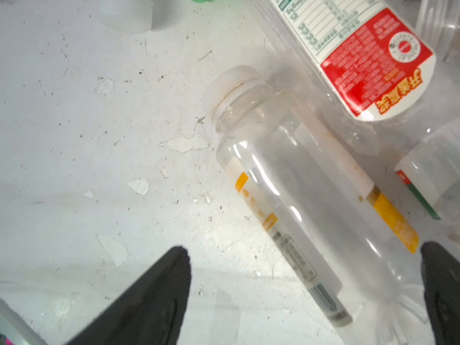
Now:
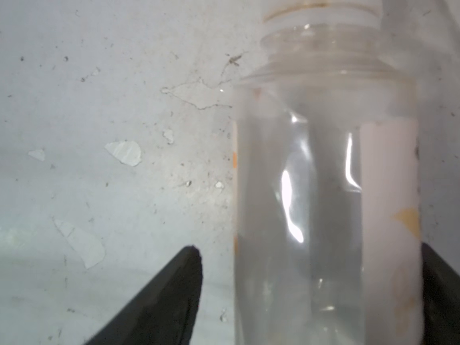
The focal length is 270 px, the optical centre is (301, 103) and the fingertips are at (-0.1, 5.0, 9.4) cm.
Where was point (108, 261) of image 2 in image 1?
[129, 260]
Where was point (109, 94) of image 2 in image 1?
[130, 151]
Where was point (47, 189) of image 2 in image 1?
[93, 216]
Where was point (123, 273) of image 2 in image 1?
[138, 268]
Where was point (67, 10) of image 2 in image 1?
[106, 103]
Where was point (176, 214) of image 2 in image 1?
[170, 223]
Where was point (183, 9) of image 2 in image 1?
[171, 93]
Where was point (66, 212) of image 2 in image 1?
[105, 230]
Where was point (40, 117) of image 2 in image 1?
[90, 170]
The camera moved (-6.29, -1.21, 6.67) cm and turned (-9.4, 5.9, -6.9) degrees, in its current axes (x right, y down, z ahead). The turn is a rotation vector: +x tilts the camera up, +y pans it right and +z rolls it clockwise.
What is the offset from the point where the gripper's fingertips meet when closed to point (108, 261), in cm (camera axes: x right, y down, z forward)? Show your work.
Match in image 1: (129, 260)
Lens distortion: small
Without the rotation = (129, 260) rotated by (9.4, -5.9, 6.9) degrees = (86, 192)
Parallax in y = 192 - 261 = -69 px
Pixels from centre = 192 - 103 = 89 px
Depth = (focal length * move down - pixels from centre * move ahead) / parallax = (270 * (-1.21) - 89 * 6.67) / (-69) = (-326.7 - 593.63) / (-69) = -920.33 / (-69) = 13.3 cm
Right of the camera ~ -9.5 cm
Down from the camera ~ 7.3 cm
From the fingertips = (right, down, depth) - fingertips = (-9.5, 7.3, 13.3) - (-0.1, 5.0, 9.4) = (-9.4, 2.3, 3.9) cm
Between the fingers? no
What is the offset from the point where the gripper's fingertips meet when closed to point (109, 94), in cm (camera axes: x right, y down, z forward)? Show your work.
Match in image 1: (130, 151)
Lens distortion: small
Without the rotation = (130, 151) rotated by (9.4, -5.9, 6.9) degrees = (88, 84)
Parallax in x = 88 - 109 = -21 px
Pixels from centre = 88 - 301 = -213 px
Depth = (focal length * move right - pixels from centre * move ahead) / parallax = (270 * (-6.29) - (-213) * 6.67) / (-21) = (-1698.3 - (-1420.71)) / (-21) = -277.59 / (-21) = 13.2 cm
Right of the camera = (x - centre x) * depth / focal length = (109 - 301) * 13.2 / 270 = -9.4 cm
Down from the camera = (y - centre y) * depth / focal length = (94 - 103) * 13.2 / 270 = -0.4 cm
From the fingertips = (right, down, depth) - fingertips = (-9.4, -0.4, 13.2) - (-0.1, 5.0, 9.4) = (-9.3, -5.4, 3.8) cm
Between the fingers? no
